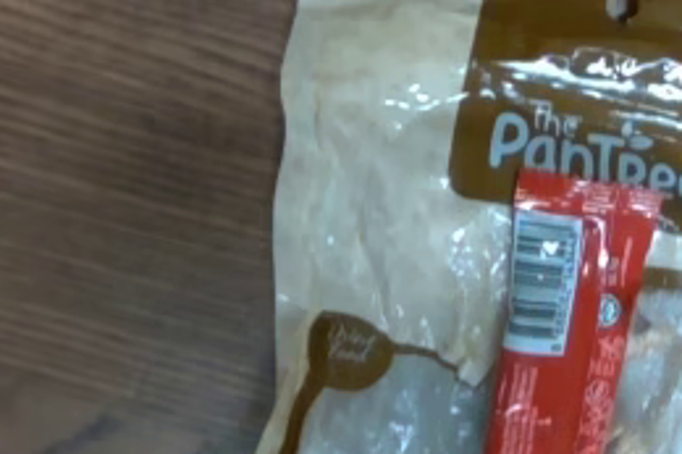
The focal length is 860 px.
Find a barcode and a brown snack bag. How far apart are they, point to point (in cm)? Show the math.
Barcode: pixel (544, 234), depth ~ 19.5 cm
Brown snack bag: pixel (486, 59), depth ~ 20.1 cm
Offset across the image ~ 4.3 cm
Depth offset = 20.1 - 19.5 = 0.6 cm
Straight-line distance = sqrt(offset across the image**2 + depth offset**2) = sqrt(4.3**2 + 0.6**2) = 4.3 cm
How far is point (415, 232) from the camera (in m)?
0.20
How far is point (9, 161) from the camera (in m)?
0.23
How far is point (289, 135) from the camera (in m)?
0.21
